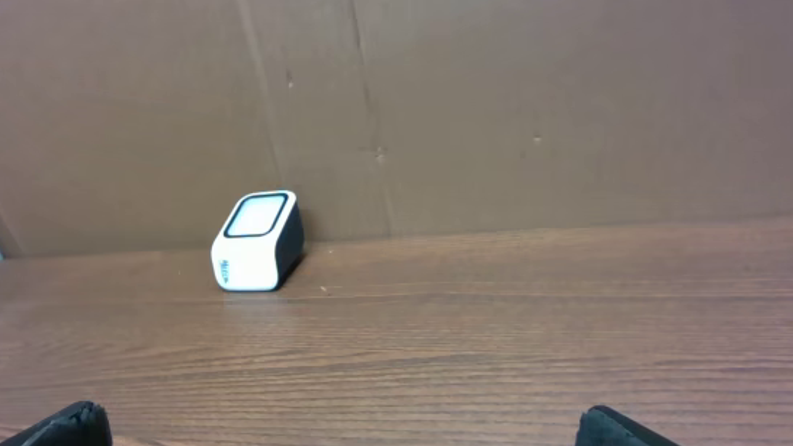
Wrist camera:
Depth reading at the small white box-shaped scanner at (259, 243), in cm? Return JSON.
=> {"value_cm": 56.4}
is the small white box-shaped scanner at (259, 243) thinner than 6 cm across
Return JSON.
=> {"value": false}
